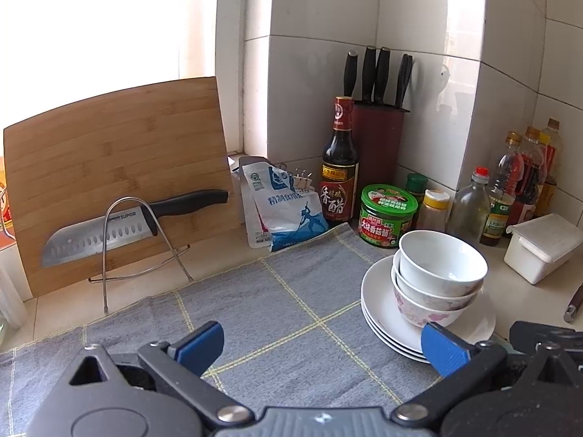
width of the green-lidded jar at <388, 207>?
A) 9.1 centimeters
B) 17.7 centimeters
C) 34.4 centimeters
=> A
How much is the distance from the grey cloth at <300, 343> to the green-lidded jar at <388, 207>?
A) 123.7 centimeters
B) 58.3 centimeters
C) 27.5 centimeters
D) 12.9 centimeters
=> C
